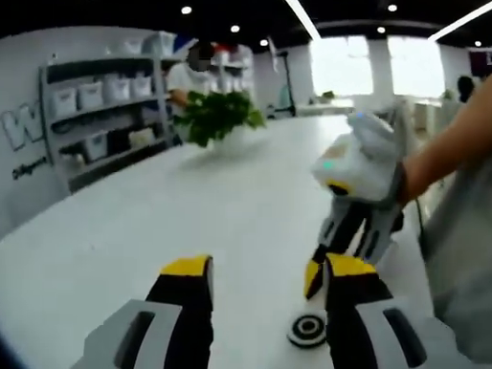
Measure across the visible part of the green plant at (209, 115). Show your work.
Physical size ≈ 28.9 cm
Edges: (181, 125), (250, 101)
Size in the image = √((250 − 181)² + (125 − 101)²) = 73 px
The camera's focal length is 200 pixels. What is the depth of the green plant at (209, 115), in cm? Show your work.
Distance = focal length × physical size / size in the image = 200 × 28.9 / 73 = 79.2 cm
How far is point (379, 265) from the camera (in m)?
0.218
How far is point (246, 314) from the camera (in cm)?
18.3
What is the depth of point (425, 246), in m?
0.226
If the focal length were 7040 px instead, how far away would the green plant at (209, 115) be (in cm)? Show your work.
Distance = focal length × physical size / size in the image = 7040 × 28.9 / 73 = 2787.1 cm
